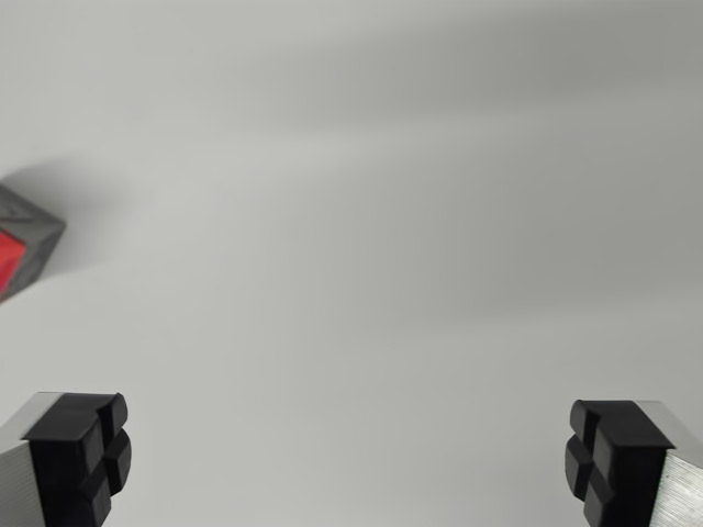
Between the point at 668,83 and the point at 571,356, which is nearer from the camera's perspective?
the point at 668,83

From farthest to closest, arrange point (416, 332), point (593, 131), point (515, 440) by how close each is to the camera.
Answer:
point (515, 440) > point (416, 332) > point (593, 131)

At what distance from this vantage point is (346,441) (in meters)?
0.449

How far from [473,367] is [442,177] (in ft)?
0.494

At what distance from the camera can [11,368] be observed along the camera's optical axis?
42.5 centimetres

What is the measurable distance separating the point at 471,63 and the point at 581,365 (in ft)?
0.794

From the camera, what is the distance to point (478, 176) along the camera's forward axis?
39.3 centimetres

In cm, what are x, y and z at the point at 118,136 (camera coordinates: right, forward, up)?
(-16.5, 38.0, 8.7)

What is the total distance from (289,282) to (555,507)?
0.966 ft

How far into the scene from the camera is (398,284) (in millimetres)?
413

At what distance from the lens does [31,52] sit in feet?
1.197

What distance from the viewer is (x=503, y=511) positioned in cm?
47.1

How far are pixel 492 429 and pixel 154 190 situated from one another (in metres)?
0.316

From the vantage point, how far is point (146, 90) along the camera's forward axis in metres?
0.373

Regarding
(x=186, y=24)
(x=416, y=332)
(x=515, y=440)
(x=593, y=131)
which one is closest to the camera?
(x=186, y=24)

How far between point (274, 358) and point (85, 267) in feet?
0.498

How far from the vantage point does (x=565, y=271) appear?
0.413 m

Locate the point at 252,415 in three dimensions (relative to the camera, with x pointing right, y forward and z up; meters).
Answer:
(-0.086, 0.440, -0.119)

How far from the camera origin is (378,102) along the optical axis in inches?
14.86

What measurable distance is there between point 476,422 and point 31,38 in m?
0.418

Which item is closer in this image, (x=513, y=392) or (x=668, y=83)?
(x=668, y=83)

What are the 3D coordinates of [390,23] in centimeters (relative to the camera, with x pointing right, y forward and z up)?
(2.0, 36.5, 15.8)

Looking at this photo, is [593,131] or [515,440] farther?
[515,440]
